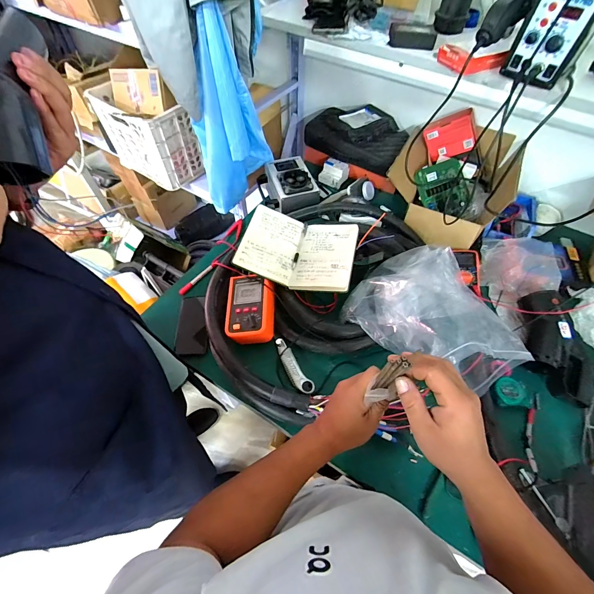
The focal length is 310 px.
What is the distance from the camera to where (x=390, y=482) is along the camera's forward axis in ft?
1.93

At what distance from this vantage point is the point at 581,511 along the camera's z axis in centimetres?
48.2

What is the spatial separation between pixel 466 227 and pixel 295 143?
77.2cm

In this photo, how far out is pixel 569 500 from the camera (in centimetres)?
51.3

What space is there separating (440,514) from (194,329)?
69.1 cm

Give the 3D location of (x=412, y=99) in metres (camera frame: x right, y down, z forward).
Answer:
(0.367, -0.629, 0.983)

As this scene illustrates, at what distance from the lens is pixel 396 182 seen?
2.879 ft

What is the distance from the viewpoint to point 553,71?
21.33 inches

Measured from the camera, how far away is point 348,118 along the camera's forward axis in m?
0.99

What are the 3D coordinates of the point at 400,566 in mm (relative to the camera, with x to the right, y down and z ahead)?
(84, 217, 249)

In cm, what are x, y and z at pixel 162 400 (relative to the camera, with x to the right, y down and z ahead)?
(-21.6, 16.6, 49.4)

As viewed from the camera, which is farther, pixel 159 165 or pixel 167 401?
pixel 159 165

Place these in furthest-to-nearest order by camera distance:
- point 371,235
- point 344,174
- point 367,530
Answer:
point 344,174
point 371,235
point 367,530

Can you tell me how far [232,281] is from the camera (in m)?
0.76

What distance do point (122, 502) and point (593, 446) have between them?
2.968 ft

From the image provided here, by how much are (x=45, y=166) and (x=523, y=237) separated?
1060mm

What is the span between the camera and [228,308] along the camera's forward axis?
0.73m

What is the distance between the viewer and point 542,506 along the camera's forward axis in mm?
519

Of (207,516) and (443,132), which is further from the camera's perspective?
(443,132)

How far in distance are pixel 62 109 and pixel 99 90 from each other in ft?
3.33

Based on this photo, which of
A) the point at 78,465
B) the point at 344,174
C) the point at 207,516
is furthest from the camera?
the point at 344,174

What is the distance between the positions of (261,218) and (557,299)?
734 millimetres

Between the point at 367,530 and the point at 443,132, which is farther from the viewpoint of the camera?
the point at 443,132
